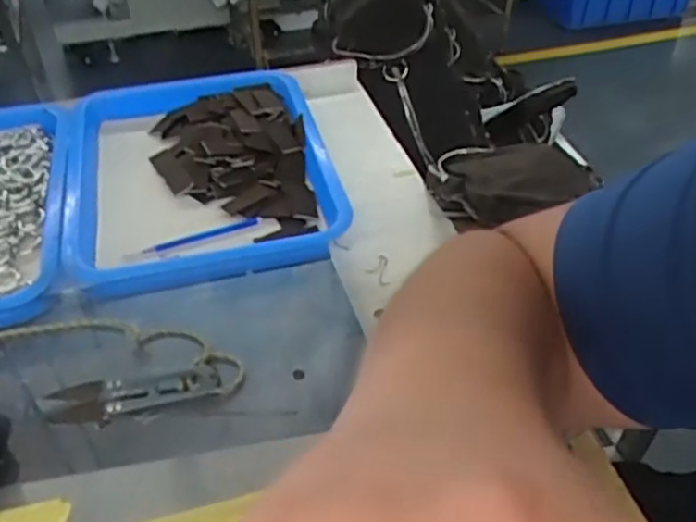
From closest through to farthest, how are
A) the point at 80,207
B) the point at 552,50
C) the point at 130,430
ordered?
the point at 130,430
the point at 80,207
the point at 552,50

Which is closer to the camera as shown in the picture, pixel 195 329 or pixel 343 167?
pixel 195 329

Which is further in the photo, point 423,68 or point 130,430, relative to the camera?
point 423,68

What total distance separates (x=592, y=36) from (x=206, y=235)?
2.23 m

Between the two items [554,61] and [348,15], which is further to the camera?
[554,61]

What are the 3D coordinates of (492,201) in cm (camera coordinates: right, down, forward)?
(11.2, -4.6, 51.7)

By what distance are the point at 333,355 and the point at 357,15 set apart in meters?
0.45

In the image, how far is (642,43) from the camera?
2172 mm

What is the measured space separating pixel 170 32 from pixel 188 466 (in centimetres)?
225.9

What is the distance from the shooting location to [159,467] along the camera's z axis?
0.38 metres

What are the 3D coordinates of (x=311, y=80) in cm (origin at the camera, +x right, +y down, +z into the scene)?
(-4.0, -19.5, 72.5)

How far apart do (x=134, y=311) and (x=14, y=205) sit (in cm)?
18.6

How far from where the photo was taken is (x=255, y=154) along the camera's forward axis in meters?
0.61

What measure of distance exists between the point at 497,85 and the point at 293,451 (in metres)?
0.64

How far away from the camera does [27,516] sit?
356mm

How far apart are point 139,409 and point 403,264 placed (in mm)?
232

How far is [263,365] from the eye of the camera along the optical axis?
0.44 m

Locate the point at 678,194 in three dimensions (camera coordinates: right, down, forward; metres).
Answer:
(0.140, -0.028, 0.282)

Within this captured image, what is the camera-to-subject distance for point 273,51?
2.12 meters

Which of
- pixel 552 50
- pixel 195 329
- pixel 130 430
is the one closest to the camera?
pixel 130 430

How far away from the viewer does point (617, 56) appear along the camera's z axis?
6.779 feet

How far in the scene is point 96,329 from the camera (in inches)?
17.89

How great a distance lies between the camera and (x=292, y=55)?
7.104 feet
